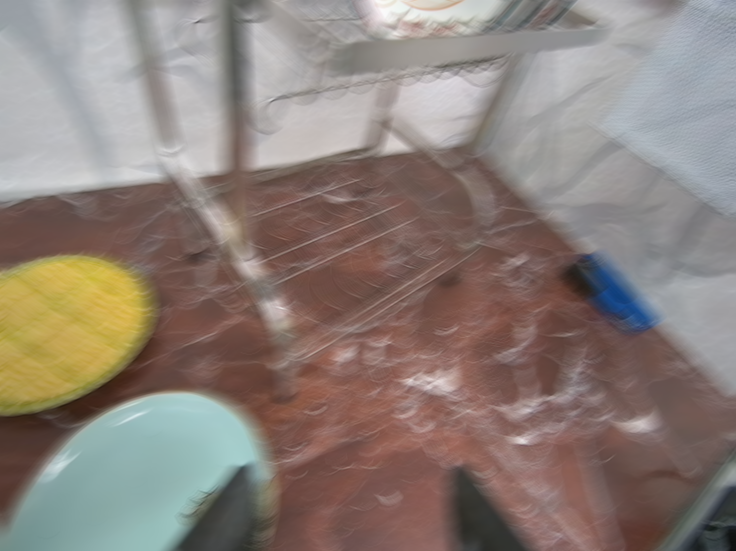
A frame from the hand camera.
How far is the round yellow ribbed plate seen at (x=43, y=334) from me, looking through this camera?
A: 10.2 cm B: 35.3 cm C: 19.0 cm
B: 35.3 cm

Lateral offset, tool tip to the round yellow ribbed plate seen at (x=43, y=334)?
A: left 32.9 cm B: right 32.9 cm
A: left 32.9 cm

